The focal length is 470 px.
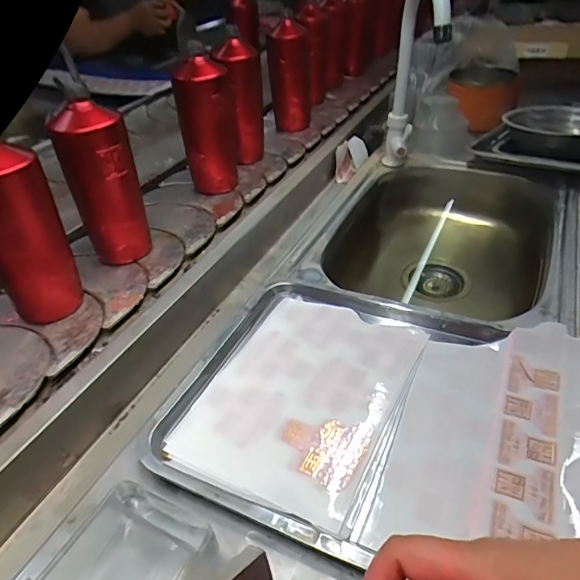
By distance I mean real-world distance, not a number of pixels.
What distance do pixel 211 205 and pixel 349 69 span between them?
73.5 cm

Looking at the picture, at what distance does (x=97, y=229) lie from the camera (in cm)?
59.6

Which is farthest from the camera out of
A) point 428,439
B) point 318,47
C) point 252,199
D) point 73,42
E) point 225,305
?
point 73,42

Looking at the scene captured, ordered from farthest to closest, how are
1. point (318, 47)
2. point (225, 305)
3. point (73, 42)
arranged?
point (73, 42)
point (318, 47)
point (225, 305)

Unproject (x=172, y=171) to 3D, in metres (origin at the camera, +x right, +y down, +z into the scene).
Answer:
(-0.204, -0.205, 0.819)

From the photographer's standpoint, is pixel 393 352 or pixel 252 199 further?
pixel 252 199

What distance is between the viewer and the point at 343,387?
0.467m

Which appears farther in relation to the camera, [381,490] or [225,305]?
[225,305]

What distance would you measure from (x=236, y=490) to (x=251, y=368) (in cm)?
13.5

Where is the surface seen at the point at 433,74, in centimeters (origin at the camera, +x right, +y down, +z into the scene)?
(29.6, -44.6, 97.7)

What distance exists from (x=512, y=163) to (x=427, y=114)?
180mm

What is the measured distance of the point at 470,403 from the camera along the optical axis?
44.8cm

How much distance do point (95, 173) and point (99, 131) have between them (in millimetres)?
50

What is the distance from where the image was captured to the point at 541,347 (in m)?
0.476

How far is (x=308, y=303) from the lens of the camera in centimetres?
56.5

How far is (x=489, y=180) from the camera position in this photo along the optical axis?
843 millimetres

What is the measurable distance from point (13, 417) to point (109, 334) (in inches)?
4.83

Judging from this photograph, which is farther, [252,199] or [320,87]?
[320,87]

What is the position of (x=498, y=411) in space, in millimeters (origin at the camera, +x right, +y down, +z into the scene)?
(193, 113, 436)

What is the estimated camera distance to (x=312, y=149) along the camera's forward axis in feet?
2.940

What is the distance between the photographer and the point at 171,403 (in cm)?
45.3

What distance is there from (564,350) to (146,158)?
71.3cm

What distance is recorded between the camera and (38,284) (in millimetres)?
510
